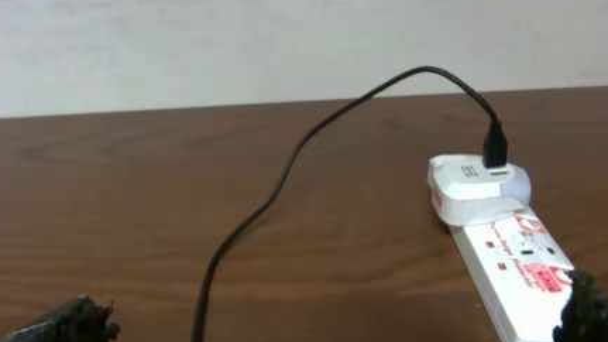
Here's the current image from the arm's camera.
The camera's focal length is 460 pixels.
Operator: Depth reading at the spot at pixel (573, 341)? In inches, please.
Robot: Around 3.5 in.
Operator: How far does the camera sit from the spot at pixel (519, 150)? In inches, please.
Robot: I'd estimate 18.5 in.
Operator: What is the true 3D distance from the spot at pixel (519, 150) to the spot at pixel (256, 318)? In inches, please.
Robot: It's about 12.9 in.
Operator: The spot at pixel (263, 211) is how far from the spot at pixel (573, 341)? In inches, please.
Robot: Approximately 13.3 in.
